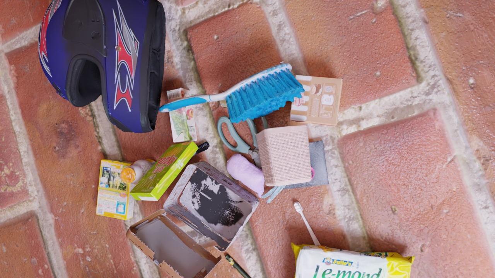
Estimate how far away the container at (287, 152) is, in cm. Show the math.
Endpoints: (281, 126), (287, 184)
True size ≈ 11.7 cm
Apparent size = √((287 − 281)² + (184 − 126)²) = 58 px
Focal length ≈ 350 px
Depth = focal length × true size ÷ apparent size = 350 × 11.7 ÷ 58 = 70.6 cm
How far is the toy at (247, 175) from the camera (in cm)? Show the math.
Endpoints: (227, 161), (264, 188)
True size ≈ 10.3 cm
Apparent size = √((264 − 227)² + (188 − 161)²) = 46 px
Depth = focal length × true size ÷ apparent size = 350 × 10.3 ÷ 46 = 78.4 cm
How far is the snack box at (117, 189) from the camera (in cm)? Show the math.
Endpoints: (119, 161), (114, 218)
True size ≈ 14.2 cm
Apparent size = √((119 − 114)² + (218 − 161)²) = 57 px
Depth = focal length × true size ÷ apparent size = 350 × 14.2 ÷ 57 = 87.2 cm
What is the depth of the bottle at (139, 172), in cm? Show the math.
Endpoints: (149, 159), (128, 183)
True size ≈ 7.5 cm
Apparent size = √((149 − 128)² + (183 − 159)²) = 32 px
Depth = focal length × true size ÷ apparent size = 350 × 7.5 ÷ 32 = 82.0 cm
